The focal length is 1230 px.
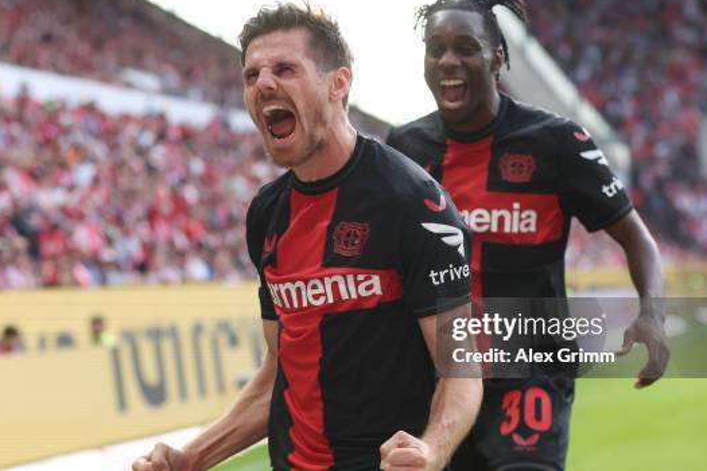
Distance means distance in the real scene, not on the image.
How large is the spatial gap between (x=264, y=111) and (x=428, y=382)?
0.84 m

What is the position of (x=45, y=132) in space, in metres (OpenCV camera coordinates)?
(-4.36, -1.46, 17.39)

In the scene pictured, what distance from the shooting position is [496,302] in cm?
464

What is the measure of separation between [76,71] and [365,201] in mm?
19952

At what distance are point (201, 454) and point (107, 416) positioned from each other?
775 cm

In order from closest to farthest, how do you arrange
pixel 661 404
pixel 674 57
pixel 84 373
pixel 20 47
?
1. pixel 84 373
2. pixel 661 404
3. pixel 20 47
4. pixel 674 57

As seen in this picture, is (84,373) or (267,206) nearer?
(267,206)

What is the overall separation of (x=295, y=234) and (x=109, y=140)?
16.0 meters

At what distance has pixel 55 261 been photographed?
1380cm

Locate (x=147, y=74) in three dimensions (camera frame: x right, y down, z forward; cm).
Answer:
(-426, -333, 2544)

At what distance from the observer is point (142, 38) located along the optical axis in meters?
28.3

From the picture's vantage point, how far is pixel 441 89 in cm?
461

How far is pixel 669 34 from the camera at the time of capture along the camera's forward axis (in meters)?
39.4

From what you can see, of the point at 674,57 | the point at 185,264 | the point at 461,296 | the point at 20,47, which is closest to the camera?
the point at 461,296

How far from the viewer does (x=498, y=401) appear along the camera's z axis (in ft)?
14.9

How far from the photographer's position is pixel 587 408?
13863 mm

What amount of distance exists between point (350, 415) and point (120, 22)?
26629 millimetres

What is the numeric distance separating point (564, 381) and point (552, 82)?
3182 centimetres

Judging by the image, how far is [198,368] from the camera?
12414mm

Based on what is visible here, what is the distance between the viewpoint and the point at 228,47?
100ft

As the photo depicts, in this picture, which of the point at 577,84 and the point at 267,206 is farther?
the point at 577,84

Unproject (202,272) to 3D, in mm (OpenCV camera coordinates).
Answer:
(-2110, 518, 17183)

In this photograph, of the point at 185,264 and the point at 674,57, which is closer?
the point at 185,264
